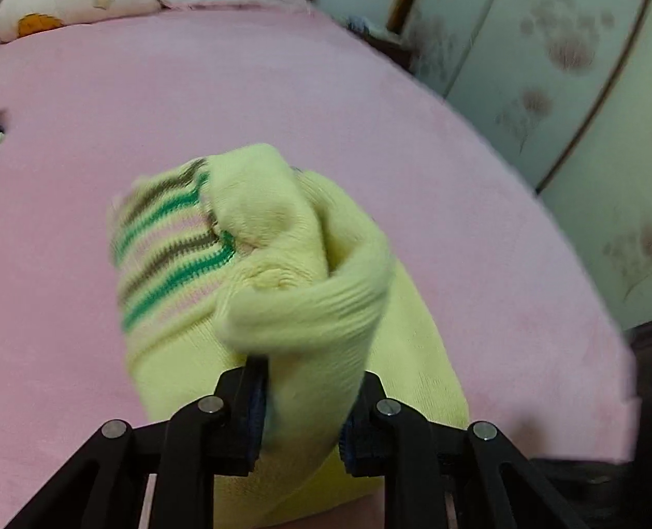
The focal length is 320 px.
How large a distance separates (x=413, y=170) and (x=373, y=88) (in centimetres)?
29.1

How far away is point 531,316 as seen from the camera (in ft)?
0.925

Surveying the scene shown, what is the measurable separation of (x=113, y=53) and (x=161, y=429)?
0.690 m

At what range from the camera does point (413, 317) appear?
0.571ft

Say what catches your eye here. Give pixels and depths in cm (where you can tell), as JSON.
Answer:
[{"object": "pink bed", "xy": [89, 122], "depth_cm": 27.5}, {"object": "pale yellow knitted sweater", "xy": [296, 287]}]

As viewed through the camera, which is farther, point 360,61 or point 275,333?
point 360,61

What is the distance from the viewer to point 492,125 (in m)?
1.170

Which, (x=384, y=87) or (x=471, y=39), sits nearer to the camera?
(x=384, y=87)

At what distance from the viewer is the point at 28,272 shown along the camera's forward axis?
15.8 centimetres

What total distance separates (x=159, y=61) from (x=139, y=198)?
46.0cm

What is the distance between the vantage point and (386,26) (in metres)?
1.580

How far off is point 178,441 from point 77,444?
127 mm

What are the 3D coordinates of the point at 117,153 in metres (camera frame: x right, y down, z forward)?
(-0.204, -0.113, 0.255)

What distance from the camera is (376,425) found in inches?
2.99

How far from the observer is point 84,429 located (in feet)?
0.396

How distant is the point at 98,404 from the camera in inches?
5.22

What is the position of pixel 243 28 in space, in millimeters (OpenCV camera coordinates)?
(-208, -654, 684)

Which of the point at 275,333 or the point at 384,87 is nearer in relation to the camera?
the point at 275,333
